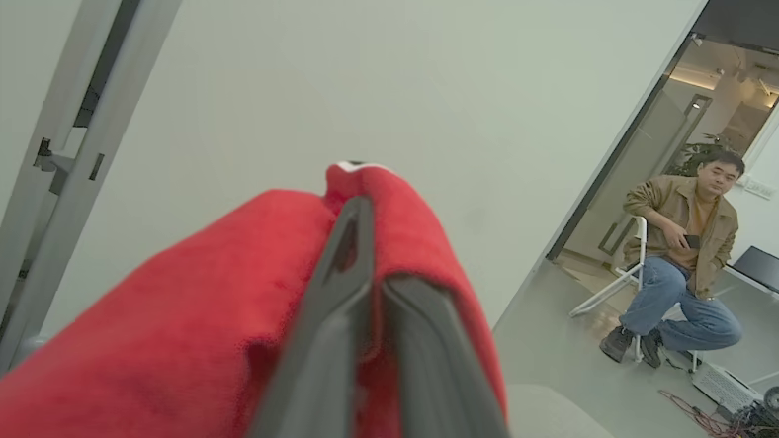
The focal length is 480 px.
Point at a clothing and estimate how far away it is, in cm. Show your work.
Location: (709, 331)
Edges: (639, 290), (739, 339)
Span in the image = √((739 − 639)² + (339 − 290)²) = 111 px
Physical span ≈ 56.0 cm
Distance from the camera = focal length × physical span / span in the image = 480 × 56.0 / 111 = 242.2 cm
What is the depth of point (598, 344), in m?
2.61
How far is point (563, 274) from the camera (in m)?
3.59
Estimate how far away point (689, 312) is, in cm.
241.5
